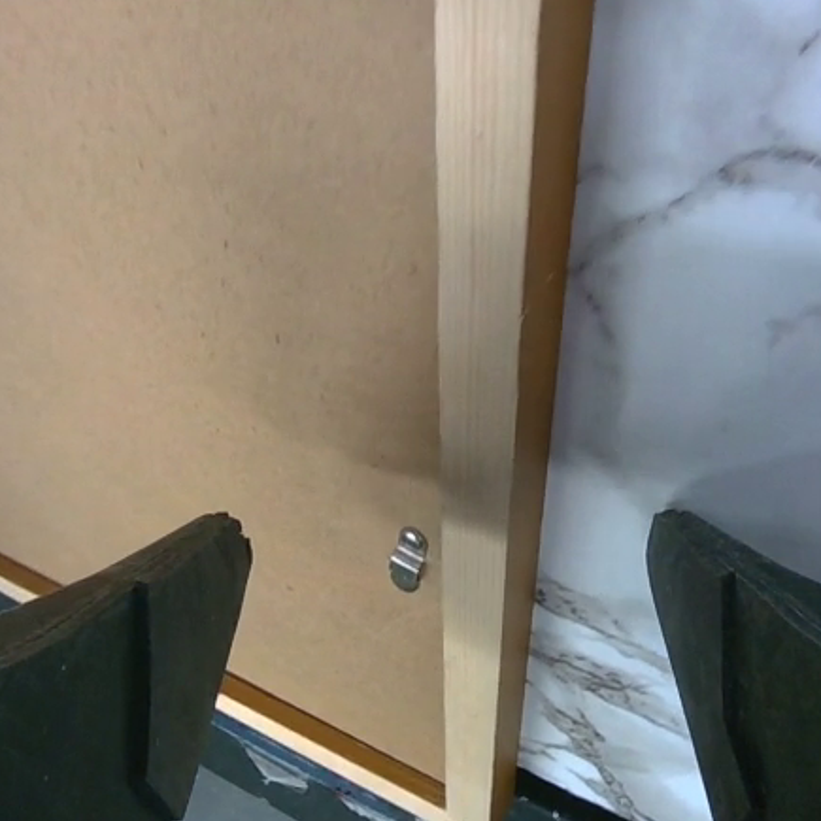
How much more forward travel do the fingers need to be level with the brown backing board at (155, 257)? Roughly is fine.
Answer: 61 millimetres
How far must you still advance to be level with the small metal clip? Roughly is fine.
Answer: 14 millimetres
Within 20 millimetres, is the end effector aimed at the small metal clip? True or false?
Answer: false
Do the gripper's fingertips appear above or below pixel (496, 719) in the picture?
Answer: above
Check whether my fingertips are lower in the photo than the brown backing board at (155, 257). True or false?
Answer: true
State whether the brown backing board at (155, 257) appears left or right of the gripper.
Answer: left
